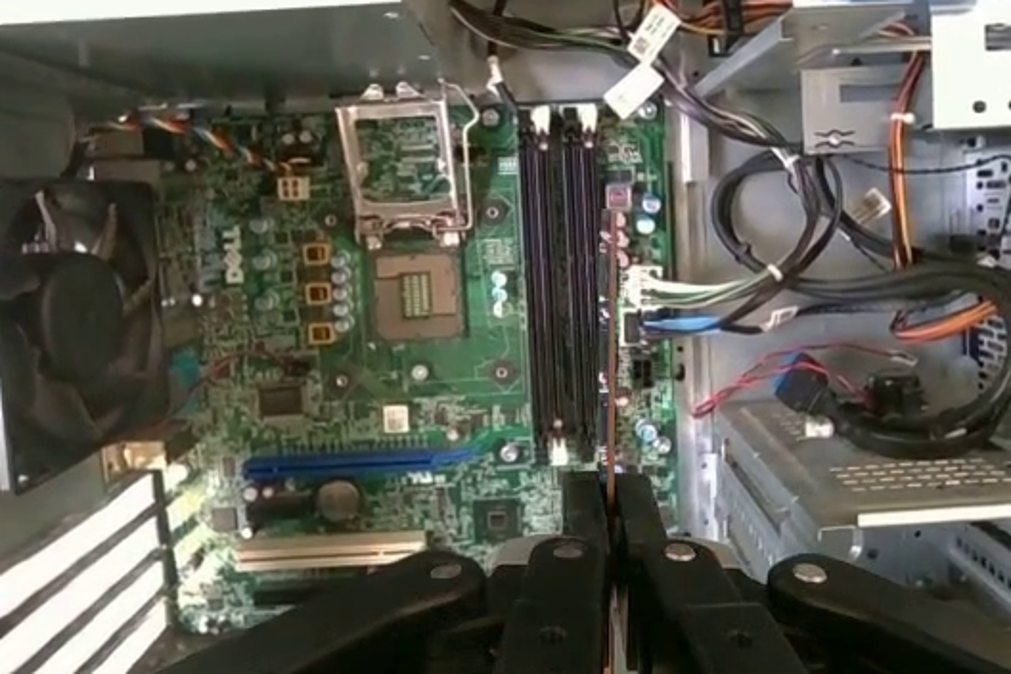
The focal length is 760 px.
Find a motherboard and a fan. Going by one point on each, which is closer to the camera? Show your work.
Motherboard: pixel (359, 383), depth ≈ 35.4 cm
Fan: pixel (52, 368), depth ≈ 23.6 cm
Comparison: 23.6 < 35.4
Answer: fan
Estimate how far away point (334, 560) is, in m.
0.346
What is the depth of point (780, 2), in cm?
33.6
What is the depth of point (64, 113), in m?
0.294
